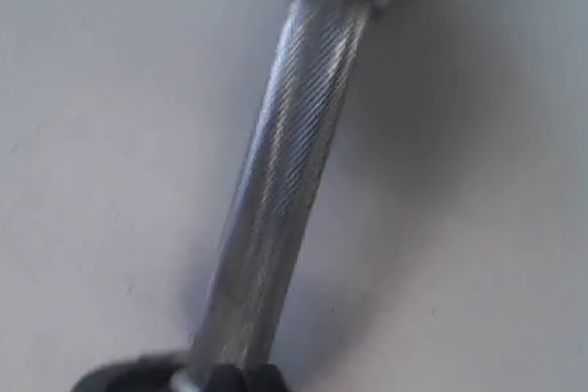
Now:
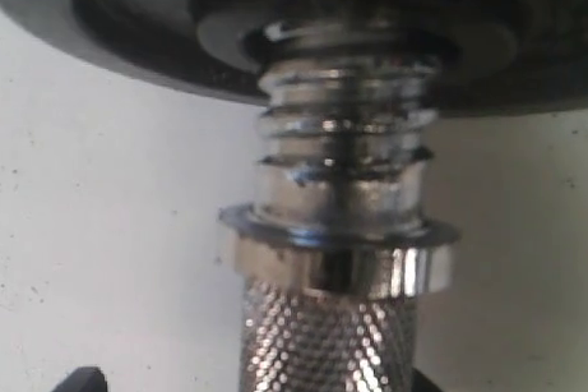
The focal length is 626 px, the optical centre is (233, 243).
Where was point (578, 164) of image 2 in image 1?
[450, 40]
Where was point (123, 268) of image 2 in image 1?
[172, 79]
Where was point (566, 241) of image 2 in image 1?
[438, 84]
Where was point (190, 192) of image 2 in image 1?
[227, 33]
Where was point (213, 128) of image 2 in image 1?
out of view
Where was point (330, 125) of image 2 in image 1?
out of view
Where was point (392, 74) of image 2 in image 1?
out of view
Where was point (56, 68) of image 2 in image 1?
out of view
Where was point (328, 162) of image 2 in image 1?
out of view
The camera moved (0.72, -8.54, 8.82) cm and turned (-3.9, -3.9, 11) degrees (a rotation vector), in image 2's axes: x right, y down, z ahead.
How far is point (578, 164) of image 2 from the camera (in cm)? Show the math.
In image 1: (450, 40)
Lens distortion: small
With the camera's turn undone = (450, 40) rotated by (3.9, 3.9, -11) degrees = (456, -58)
Shift in y = -58 − 164 = -222 px
Pixels from centre = -58 − 243 = -301 px
Depth = (focal length × move down − pixels from centre × move ahead) ÷ shift = (626 × (-8.54) − (-301) × 8.82) ÷ (-222) = (-5346.04 − (-2654.82)) ÷ (-222) = -2691.22 ÷ (-222) = 12.1 cm
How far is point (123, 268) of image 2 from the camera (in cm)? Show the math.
In image 1: (172, 79)
Lens distortion: small
With the camera's turn undone = (172, 79) rotated by (3.9, 3.9, -11) degrees = (179, 45)
Shift in y = 45 − 268 = -223 px
Pixels from centre = 45 − 243 = -198 px
Depth = (focal length × move down − pixels from centre × move ahead) ÷ shift = (626 × (-8.54) − (-198) × 8.82) ÷ (-223) = (-5346.04 − (-1746.36)) ÷ (-223) = -3599.68 ÷ (-223) = 16.1 cm
